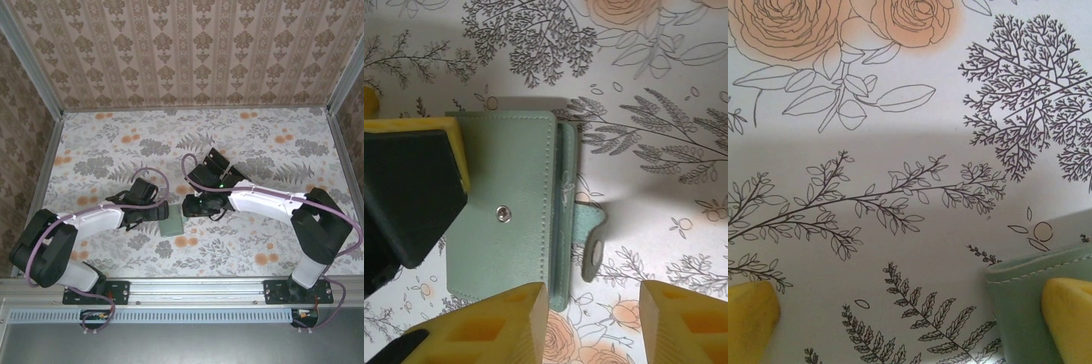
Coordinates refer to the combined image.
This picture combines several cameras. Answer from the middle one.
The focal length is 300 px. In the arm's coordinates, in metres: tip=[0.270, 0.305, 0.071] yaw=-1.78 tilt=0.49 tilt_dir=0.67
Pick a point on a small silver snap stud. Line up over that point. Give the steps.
Small silver snap stud: at (503, 214)
Where the gripper would land: (636, 238)
Gap right in the picture ≈ -0.063 m
Gap up in the picture ≈ 0.012 m
Picture right, in the arm's axes = (cos(yaw), sin(yaw)) = (cos(-1.78), sin(-1.78)) = (-0.208, -0.978)
Picture up, in the arm's axes = (-sin(yaw), cos(yaw)) = (0.978, -0.208)
Move = gap right × picture right + gap up × picture up = -0.063 × (-0.208, -0.978) + 0.012 × (0.978, -0.208) = (0.025, 0.059) m
Goal = tip + move = (0.270, 0.305) + (0.025, 0.059) = (0.295, 0.364) m
Distance to move = √(0.025² + 0.059²) = 0.064 m
Lined up before the move (within 0.02 m)? 0.064 ≥ 0.02, so no
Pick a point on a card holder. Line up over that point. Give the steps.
Card holder: at (508, 190)
Where the gripper would land: (636, 238)
Gap right in the picture ≈ -0.060 m
Gap up in the picture ≈ 0.025 m
Picture right, in the arm's axes = (cos(yaw), sin(yaw)) = (cos(-1.78), sin(-1.78)) = (-0.208, -0.978)
Picture up, in the arm's axes = (-sin(yaw), cos(yaw)) = (0.978, -0.208)
Move = gap right × picture right + gap up × picture up = -0.060 × (-0.208, -0.978) + 0.025 × (0.978, -0.208) = (0.037, 0.053) m
Goal = tip + move = (0.270, 0.305) + (0.037, 0.053) = (0.307, 0.358) m
Distance to move = √(0.037² + 0.053²) = 0.065 m
Lined up before the move (within 0.02 m)? 0.065 ≥ 0.02, so no
